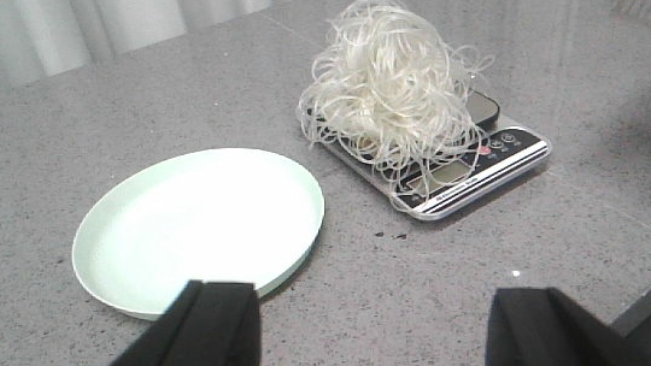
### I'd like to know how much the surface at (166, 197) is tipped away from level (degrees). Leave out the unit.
6

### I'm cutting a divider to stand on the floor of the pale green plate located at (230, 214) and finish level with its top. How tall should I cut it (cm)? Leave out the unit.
1.6

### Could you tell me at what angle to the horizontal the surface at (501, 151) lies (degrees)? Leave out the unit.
2

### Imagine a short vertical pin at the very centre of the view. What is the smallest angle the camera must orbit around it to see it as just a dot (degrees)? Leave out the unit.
53

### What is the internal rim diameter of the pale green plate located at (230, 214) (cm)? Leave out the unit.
17.1

